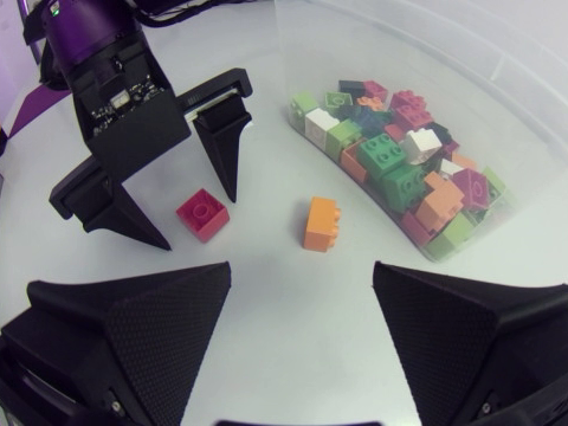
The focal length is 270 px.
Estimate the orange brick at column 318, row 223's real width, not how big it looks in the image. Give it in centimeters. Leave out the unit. 2.3
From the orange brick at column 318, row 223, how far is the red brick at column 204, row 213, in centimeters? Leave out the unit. 9.6
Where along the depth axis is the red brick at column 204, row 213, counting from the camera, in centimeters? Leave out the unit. 21.4
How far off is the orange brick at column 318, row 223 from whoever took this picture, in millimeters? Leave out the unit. 197
